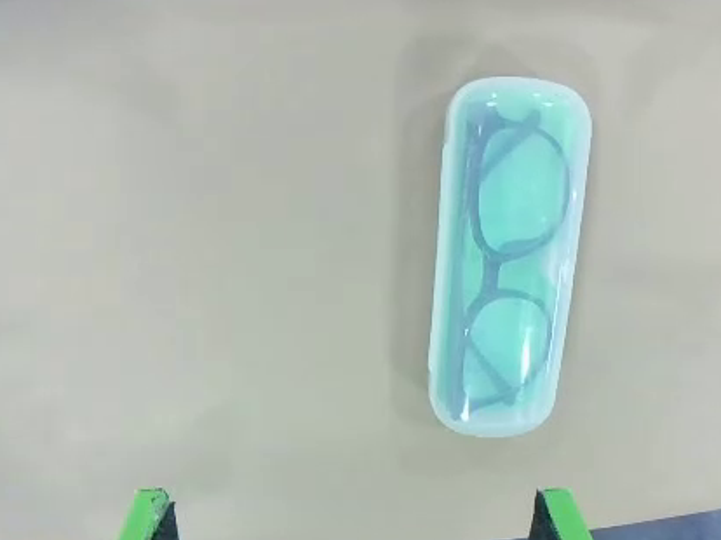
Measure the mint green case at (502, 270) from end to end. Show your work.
Physical span: about 15.8 cm
Edge pixels: (484, 434), (524, 79)
Span in the image = sqrt((524 - 484)^2 + (434 - 79)^2) = 357 px
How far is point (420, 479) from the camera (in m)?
0.336
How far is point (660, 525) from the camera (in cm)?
150.2
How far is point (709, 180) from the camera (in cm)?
28.0
